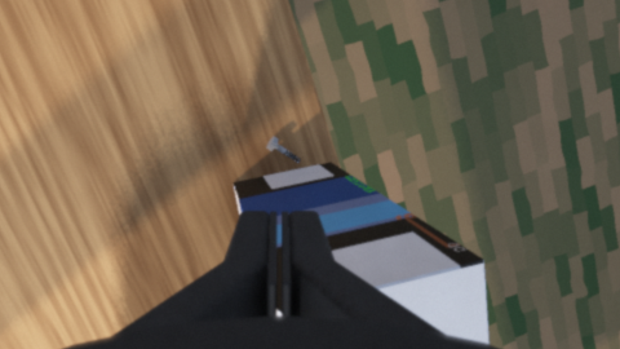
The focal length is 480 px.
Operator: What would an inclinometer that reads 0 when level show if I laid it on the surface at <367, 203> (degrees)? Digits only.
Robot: 90
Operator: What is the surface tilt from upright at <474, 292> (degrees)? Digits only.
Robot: 90
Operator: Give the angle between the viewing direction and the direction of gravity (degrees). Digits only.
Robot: 18
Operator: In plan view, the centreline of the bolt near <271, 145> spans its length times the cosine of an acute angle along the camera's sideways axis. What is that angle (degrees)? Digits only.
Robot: 34
